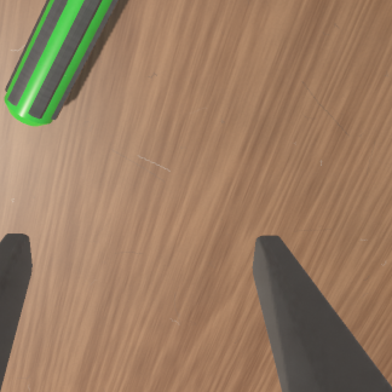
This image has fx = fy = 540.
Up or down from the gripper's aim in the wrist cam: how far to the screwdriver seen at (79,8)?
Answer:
up: 2.5 cm
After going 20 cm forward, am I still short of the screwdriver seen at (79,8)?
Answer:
no
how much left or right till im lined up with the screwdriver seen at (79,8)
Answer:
left: 1.9 cm
